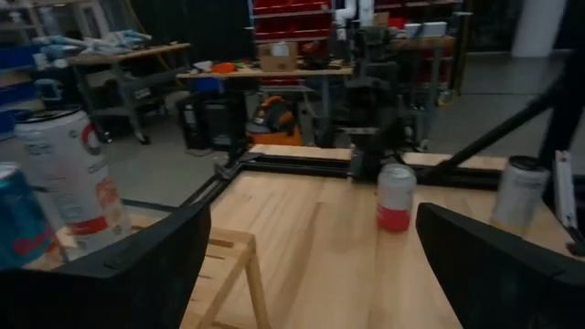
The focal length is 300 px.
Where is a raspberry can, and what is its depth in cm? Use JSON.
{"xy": [397, 178], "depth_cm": 53.0}
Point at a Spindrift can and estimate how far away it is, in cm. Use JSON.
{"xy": [56, 133], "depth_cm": 26.5}
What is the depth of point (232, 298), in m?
0.466
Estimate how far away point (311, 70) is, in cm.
286.9
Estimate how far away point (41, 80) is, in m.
3.216
